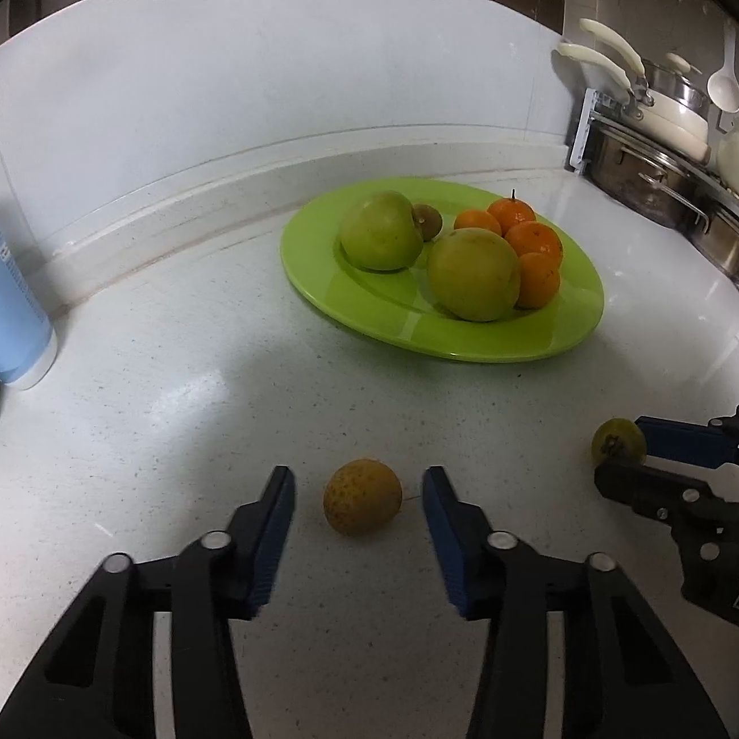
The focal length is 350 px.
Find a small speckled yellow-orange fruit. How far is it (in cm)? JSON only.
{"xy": [362, 498], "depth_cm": 11.0}
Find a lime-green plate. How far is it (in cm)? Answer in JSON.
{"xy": [331, 302], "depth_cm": 17.3}
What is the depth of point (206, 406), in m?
0.16
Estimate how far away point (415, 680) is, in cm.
8.9
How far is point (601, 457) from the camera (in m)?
0.12
